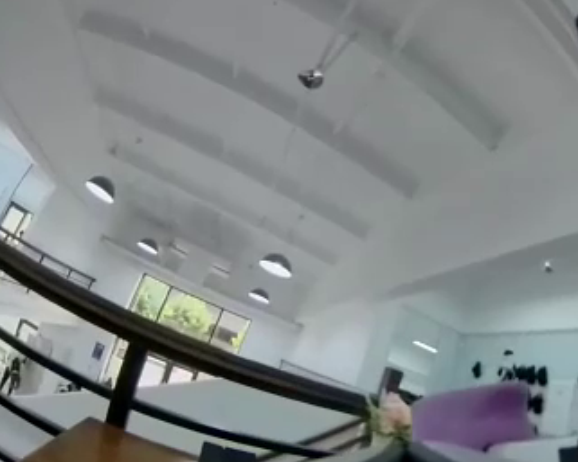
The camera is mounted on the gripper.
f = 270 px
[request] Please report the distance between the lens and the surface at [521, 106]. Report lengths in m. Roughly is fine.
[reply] 2.57 metres
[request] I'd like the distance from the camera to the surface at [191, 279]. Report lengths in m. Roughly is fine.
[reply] 7.91 metres
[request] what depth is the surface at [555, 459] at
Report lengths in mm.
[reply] 83 millimetres
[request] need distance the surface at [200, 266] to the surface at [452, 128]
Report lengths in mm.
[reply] 6977 millimetres
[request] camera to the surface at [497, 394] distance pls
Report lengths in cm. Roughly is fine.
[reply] 16 centimetres
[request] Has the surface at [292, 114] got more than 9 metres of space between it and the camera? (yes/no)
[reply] no
